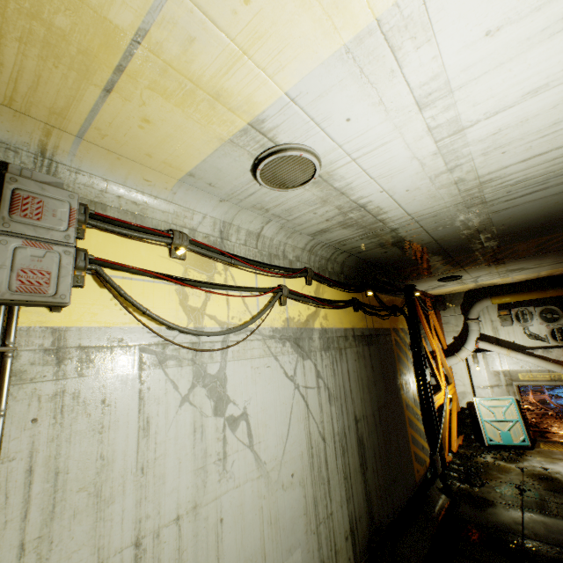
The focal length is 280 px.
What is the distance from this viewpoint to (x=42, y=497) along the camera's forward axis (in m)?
2.31

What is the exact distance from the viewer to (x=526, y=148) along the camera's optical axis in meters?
3.48

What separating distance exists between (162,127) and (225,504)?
4367 mm

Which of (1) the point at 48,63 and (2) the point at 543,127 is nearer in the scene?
(1) the point at 48,63

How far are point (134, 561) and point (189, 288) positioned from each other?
2.81 meters

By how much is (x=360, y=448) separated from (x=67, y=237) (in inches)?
259

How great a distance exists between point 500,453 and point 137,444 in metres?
15.0

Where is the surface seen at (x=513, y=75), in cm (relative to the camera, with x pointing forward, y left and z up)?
(246, -203, 181)

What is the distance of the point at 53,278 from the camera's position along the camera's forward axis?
99.2 inches

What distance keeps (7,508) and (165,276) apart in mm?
2304

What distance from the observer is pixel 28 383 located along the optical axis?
7.86 feet

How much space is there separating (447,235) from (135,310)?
634cm

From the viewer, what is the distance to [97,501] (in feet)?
8.45

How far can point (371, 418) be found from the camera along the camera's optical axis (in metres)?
6.88

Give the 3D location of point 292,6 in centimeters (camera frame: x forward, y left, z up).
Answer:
(183, -7, 179)

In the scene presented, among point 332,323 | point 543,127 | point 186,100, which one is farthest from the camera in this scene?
point 332,323

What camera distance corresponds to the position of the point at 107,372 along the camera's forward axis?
9.36 feet

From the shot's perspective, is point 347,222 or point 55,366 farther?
point 347,222

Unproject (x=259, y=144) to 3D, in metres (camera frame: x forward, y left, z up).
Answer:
(3.04, 0.24, 1.48)

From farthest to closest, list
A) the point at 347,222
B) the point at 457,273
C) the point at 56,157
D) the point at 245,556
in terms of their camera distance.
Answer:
the point at 457,273 → the point at 347,222 → the point at 245,556 → the point at 56,157

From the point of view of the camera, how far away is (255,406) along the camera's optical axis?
421 centimetres

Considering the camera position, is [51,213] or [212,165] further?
[212,165]

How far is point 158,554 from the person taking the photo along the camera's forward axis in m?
2.85
